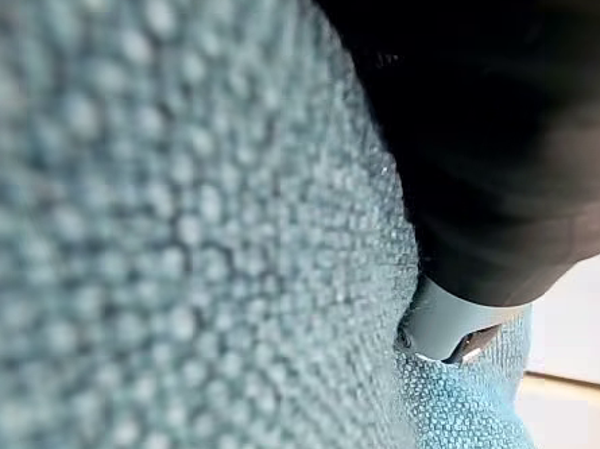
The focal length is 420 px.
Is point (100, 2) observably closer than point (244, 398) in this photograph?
Yes

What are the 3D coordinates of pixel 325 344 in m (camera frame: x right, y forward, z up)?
(0.004, 0.067, -0.020)

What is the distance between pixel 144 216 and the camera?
0.054 metres

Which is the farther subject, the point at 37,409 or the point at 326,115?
the point at 326,115

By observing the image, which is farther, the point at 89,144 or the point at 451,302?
the point at 451,302

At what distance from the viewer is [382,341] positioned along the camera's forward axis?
3.05 inches

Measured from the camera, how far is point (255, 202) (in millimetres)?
62

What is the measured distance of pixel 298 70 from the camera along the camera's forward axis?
0.063m

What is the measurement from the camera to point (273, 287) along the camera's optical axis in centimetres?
6.4

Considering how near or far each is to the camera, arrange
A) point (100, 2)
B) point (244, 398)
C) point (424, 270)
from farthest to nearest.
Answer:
1. point (424, 270)
2. point (244, 398)
3. point (100, 2)

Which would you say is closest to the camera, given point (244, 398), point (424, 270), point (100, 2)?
point (100, 2)

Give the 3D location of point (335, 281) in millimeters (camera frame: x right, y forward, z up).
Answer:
(6, 68, -9)

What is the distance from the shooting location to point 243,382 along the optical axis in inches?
2.35

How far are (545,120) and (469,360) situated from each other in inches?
2.62

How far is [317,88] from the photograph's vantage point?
0.221ft

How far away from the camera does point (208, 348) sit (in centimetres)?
5.7

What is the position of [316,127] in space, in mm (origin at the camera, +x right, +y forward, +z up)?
(3, 67, 15)

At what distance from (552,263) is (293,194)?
0.050 m

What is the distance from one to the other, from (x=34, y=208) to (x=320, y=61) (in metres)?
0.045

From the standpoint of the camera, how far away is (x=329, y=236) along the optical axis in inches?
2.64

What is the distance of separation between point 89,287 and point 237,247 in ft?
0.066

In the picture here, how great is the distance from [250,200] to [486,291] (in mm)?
50
